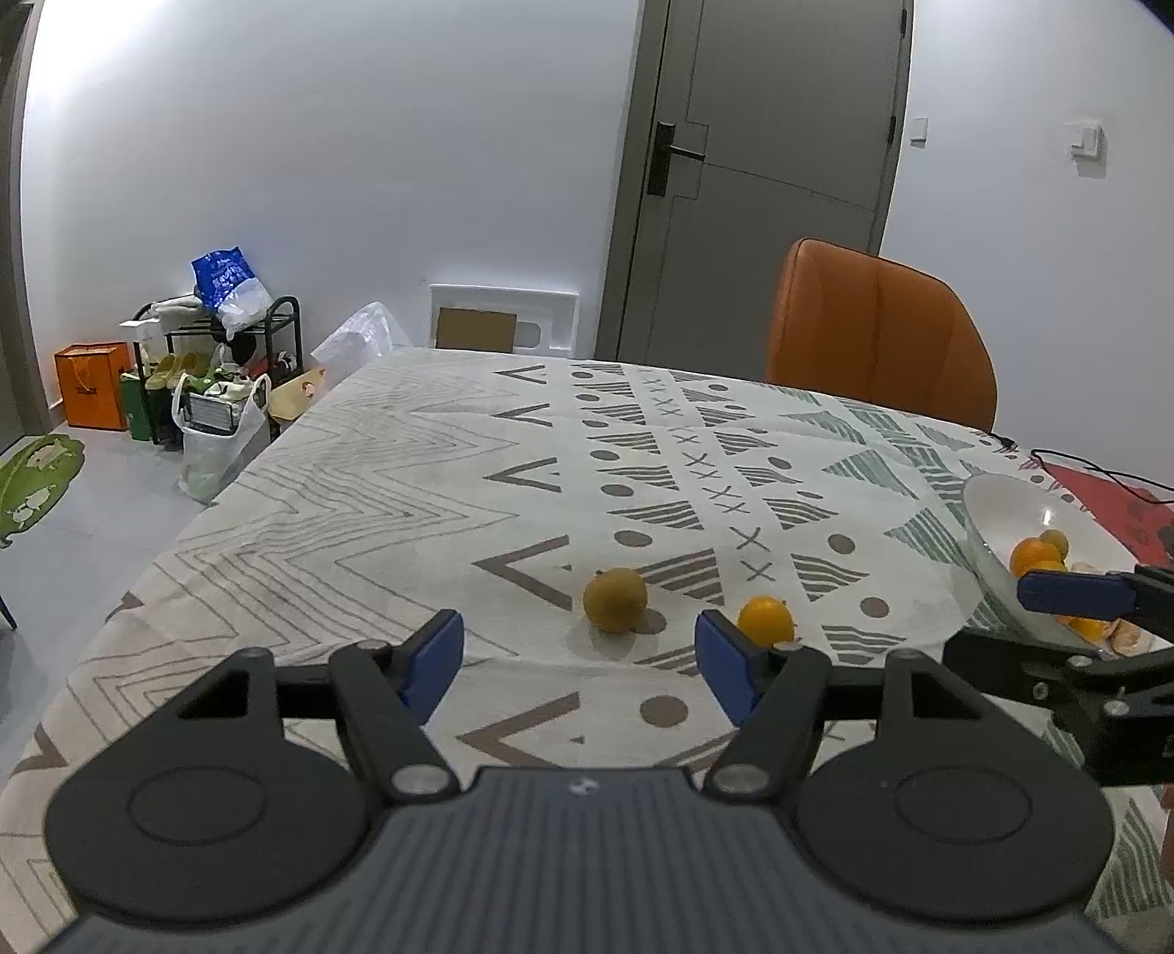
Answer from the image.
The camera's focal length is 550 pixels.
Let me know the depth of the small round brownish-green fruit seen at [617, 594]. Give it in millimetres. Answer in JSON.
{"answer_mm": 214}

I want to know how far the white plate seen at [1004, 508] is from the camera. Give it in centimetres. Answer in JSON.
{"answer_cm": 31.4}

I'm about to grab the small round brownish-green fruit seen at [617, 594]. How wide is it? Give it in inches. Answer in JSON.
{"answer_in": 1.0}

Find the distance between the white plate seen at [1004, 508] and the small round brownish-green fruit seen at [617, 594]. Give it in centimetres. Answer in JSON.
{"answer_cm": 31.5}

